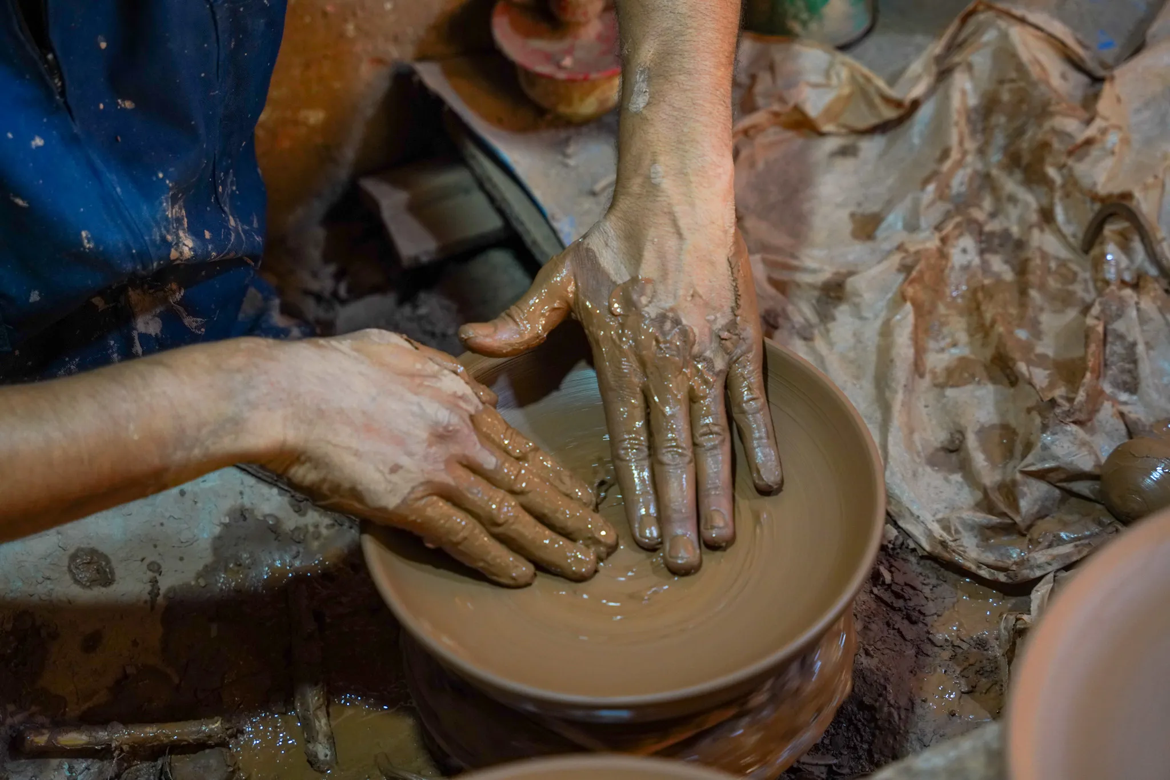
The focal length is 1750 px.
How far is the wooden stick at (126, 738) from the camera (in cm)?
95.5
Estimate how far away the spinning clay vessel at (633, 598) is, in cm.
86.8
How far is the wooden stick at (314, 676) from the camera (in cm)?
99.0
